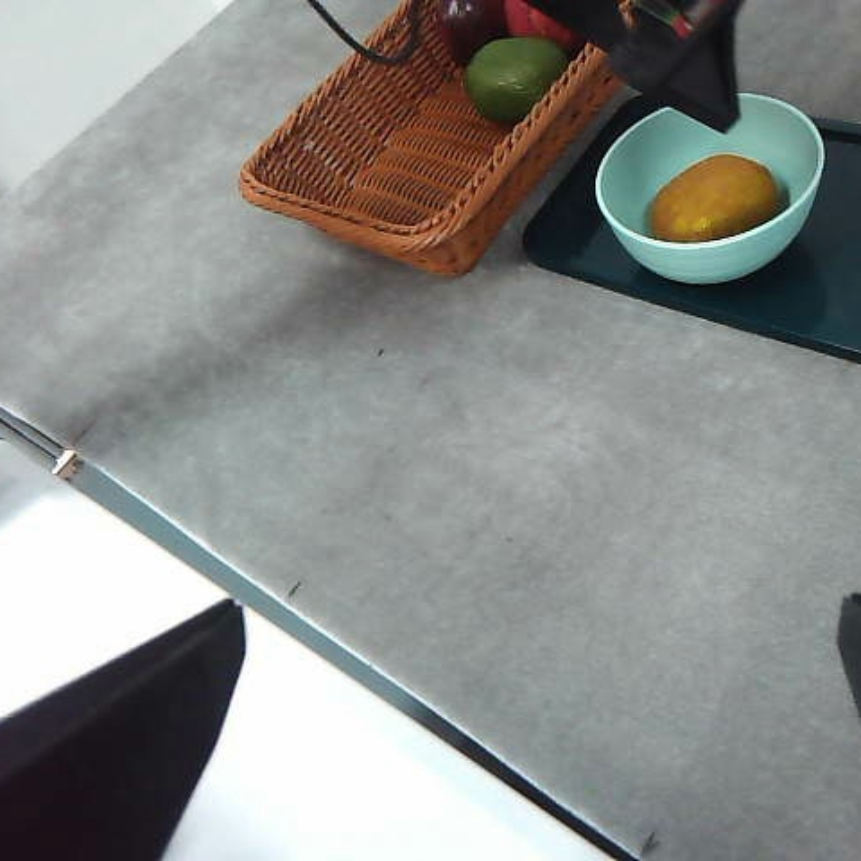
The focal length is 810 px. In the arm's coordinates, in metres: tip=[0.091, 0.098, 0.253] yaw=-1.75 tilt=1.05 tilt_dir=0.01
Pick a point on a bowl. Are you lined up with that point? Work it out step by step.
Bowl: at (772, 133)
Going straight down, the gripper lands: below the picture
Gap right in the picture ≈ 0.076 m
Gap up in the picture ≈ 0.354 m
Picture right, in the arm's axes = (cos(yaw), sin(yaw)) = (cos(-1.75), sin(-1.75)) = (-0.178, -0.984)
Picture up, in the arm's axes = (-sin(yaw), cos(yaw)) = (0.984, -0.178)
Move = gap right * picture right + gap up * picture up = 0.076 * (-0.178, -0.984) + 0.354 * (0.984, -0.178) = (0.335, -0.138) m
Target = tip + move = (0.091, 0.098) + (0.335, -0.138) = (0.426, -0.040) m
Distance to move = sqrt(0.335^2 + (-0.138)^2) = 0.362 m
Lined up (within 0.02 m)? 0.362 >= 0.02, so no
